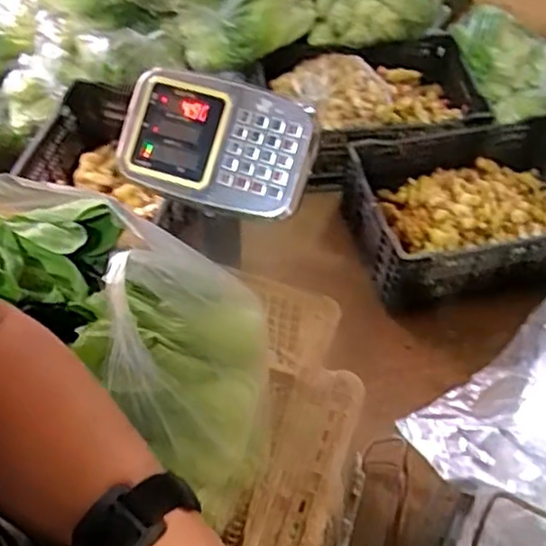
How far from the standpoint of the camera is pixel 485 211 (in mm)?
1627

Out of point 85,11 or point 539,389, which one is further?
point 85,11

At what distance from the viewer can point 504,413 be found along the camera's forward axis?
1050 millimetres

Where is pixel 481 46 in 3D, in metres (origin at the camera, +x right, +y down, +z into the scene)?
(0.640, -0.692, 2.046)

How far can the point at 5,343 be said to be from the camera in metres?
0.350

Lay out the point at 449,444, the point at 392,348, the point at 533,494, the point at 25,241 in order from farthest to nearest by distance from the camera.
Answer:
1. the point at 392,348
2. the point at 449,444
3. the point at 533,494
4. the point at 25,241

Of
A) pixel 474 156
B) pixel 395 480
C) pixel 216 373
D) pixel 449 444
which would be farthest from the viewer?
pixel 474 156

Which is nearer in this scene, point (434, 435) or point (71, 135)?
point (434, 435)

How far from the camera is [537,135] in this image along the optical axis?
1.756 meters

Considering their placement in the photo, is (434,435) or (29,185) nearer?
(29,185)

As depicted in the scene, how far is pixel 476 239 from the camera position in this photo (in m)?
1.617

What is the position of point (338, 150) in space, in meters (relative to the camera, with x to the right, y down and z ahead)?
(0.170, -0.312, 1.705)

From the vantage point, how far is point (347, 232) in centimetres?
178.1

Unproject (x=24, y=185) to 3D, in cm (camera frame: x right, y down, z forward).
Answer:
(-25.9, -9.1, 70.2)

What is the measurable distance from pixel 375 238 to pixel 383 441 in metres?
0.477

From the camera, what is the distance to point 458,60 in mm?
1955

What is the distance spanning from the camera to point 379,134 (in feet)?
5.584

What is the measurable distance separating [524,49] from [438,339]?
1040 mm

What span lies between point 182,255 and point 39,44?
1.443 meters

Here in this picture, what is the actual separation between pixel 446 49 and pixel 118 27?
0.933m

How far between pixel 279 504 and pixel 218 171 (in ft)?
1.473

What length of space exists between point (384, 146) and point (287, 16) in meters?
0.517

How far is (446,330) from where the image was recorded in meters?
1.573
